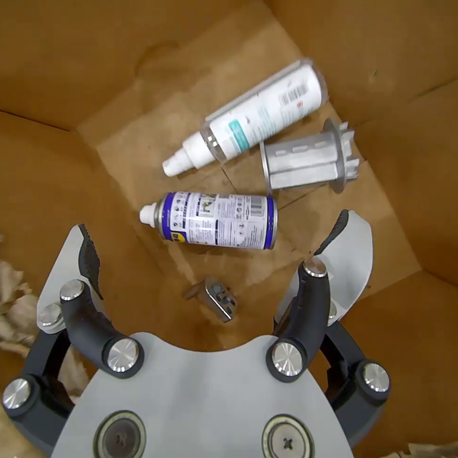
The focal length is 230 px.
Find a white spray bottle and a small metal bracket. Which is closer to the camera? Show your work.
White spray bottle: at (262, 115), depth ~ 16.8 cm
Small metal bracket: at (217, 298), depth ~ 20.4 cm
Compare the depths: 16.8 < 20.4
Answer: white spray bottle
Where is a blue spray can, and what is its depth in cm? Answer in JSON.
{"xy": [220, 219], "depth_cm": 17.4}
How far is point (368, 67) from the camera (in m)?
0.128
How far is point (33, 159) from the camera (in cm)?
16.9
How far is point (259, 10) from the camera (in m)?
0.190
